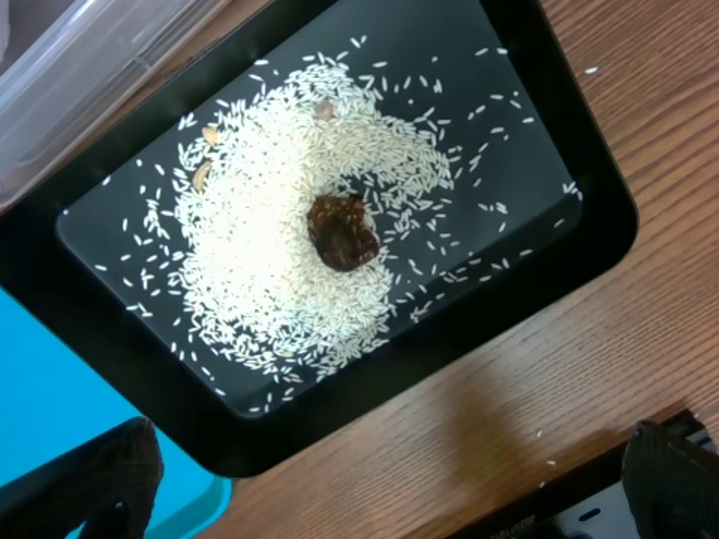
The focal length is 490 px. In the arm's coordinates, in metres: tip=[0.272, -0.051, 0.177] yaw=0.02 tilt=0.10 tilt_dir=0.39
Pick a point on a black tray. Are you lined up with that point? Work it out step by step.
Black tray: at (578, 232)
Where the gripper would land: (361, 203)
Gap right in the picture ~ 0.124 m
Gap up in the picture ~ -0.018 m
Picture right, in the arm's axes = (cos(yaw), sin(yaw)) = (cos(0.02), sin(0.02)) = (1.000, 0.020)
Picture up, in the arm's axes = (-sin(yaw), cos(yaw)) = (-0.020, 1.000)
Move = gap right * picture right + gap up * picture up = 0.124 * (1.000, 0.020) + (-0.018) * (-0.020, 1.000) = (0.124, -0.016) m
New position = tip + move = (0.272, -0.051) + (0.124, -0.016) = (0.396, -0.067) m
Distance to move = sqrt(0.124**2 + (-0.016)**2) = 0.125 m
Lined up (within 0.02 m)? 0.125 >= 0.02, so no
